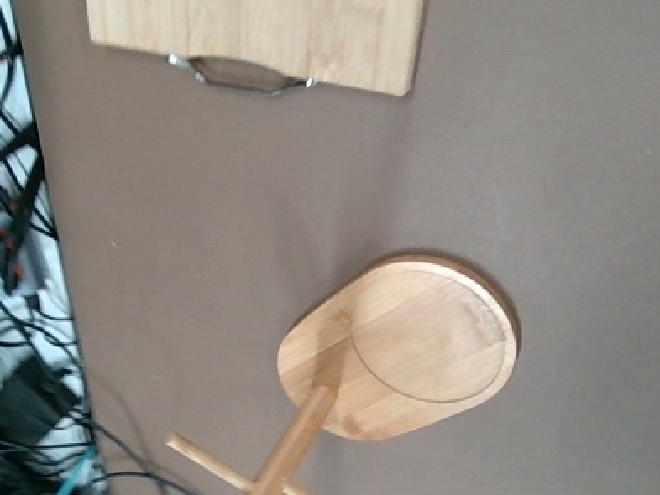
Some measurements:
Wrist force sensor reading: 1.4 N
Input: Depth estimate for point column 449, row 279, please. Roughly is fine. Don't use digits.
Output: forty-seven centimetres
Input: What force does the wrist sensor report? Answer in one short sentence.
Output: The wrist force sensor reads 1.4 N.
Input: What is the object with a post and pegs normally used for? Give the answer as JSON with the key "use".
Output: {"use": "hanging mugs"}
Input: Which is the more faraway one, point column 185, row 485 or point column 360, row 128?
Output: point column 185, row 485
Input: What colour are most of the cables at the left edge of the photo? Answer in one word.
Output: Black
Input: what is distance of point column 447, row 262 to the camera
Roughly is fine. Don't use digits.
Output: forty-seven centimetres
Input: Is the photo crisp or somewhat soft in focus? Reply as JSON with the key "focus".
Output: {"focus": "somewhat soft"}
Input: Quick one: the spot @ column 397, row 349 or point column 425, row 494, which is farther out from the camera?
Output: point column 425, row 494
